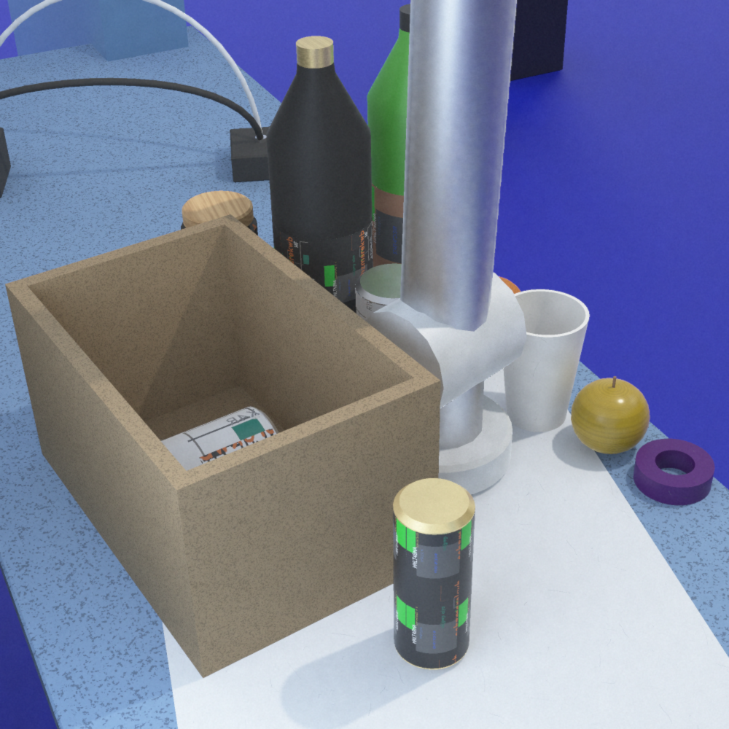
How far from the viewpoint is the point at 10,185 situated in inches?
57.90

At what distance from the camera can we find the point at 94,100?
5.540 ft

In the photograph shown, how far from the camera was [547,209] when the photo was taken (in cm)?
282.3

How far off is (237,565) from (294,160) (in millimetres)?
354

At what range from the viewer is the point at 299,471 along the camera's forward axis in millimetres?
788

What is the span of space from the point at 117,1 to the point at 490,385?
0.987 m

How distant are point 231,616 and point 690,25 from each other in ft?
11.341

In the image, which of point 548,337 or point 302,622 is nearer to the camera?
point 302,622

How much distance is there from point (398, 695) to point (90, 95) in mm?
1150

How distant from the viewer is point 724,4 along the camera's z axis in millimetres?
3999

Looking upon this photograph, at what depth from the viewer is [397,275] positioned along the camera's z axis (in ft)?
3.399

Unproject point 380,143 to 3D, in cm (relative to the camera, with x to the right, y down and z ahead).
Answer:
(1.4, -19.7, 107.2)

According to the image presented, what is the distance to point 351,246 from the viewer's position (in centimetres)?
103.4

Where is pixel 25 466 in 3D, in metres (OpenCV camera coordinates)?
(-0.288, 0.087, 1.025)

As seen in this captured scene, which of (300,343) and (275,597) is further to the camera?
(300,343)

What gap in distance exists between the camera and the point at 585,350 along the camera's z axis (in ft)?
7.672

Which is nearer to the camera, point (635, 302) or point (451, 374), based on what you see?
point (451, 374)
